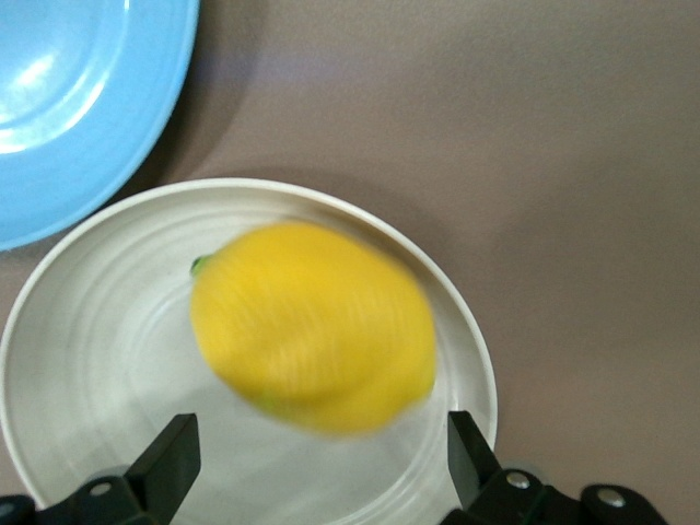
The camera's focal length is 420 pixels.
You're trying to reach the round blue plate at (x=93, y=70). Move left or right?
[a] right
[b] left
[b]
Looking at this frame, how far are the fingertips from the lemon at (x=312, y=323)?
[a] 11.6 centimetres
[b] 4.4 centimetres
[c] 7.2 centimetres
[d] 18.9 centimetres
[b]
